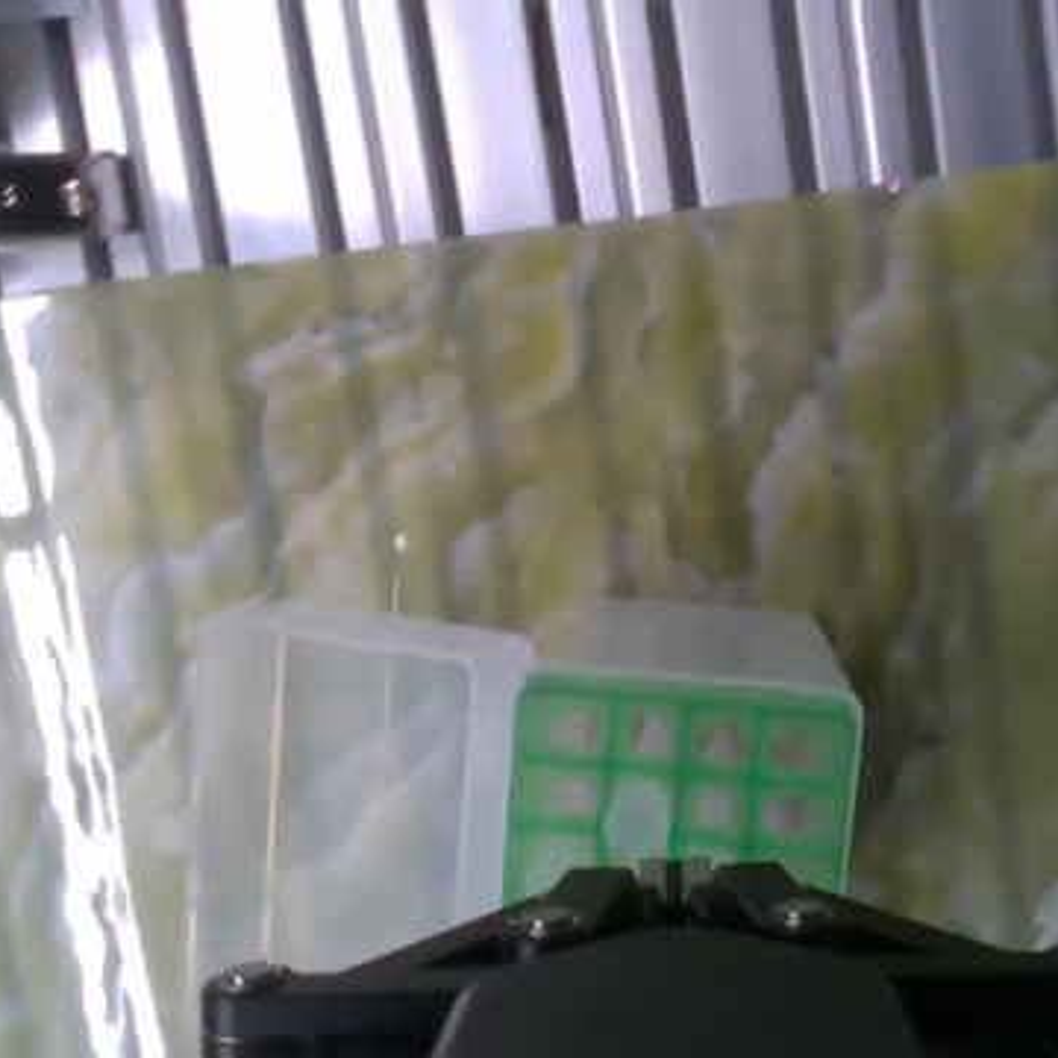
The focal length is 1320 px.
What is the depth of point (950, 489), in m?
0.443
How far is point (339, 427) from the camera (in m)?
0.448
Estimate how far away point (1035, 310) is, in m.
0.436
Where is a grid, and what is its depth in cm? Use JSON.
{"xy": [668, 768], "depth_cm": 31.9}
